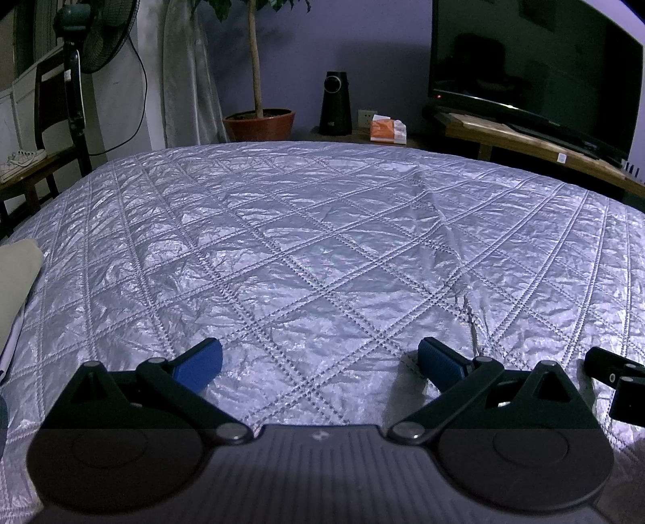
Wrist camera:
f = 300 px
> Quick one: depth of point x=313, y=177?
The depth is 13.5 inches.
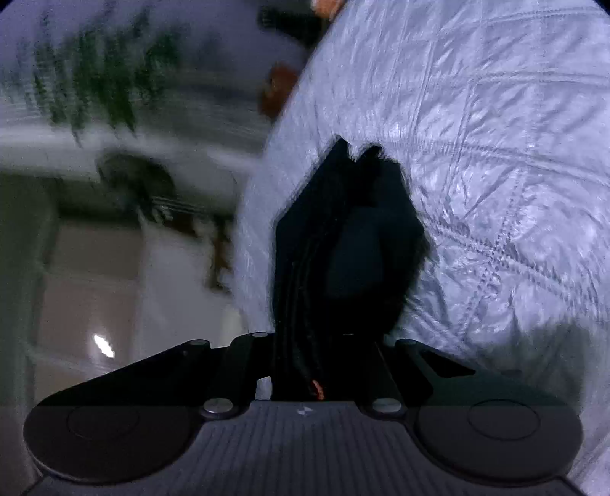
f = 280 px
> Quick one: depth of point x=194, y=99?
The depth is 43.4 inches.
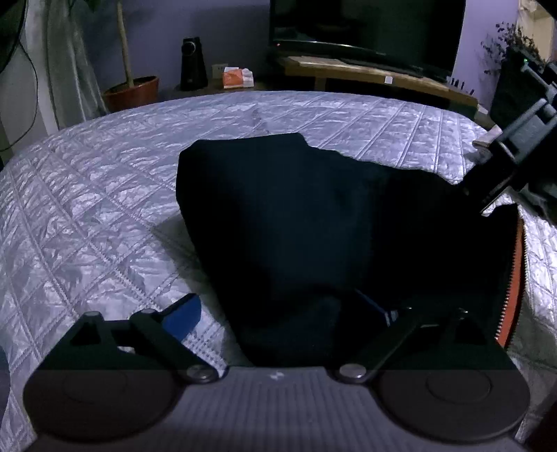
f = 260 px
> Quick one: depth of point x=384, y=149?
The depth is 13.8 inches.
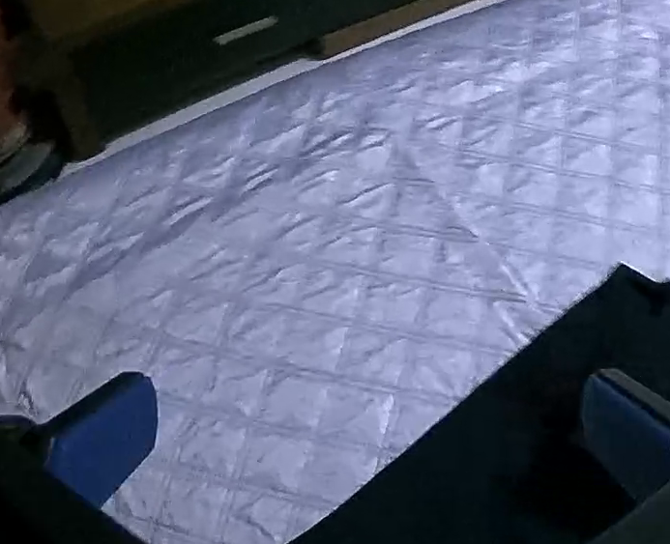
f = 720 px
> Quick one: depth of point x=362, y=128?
The depth is 23.8 inches.
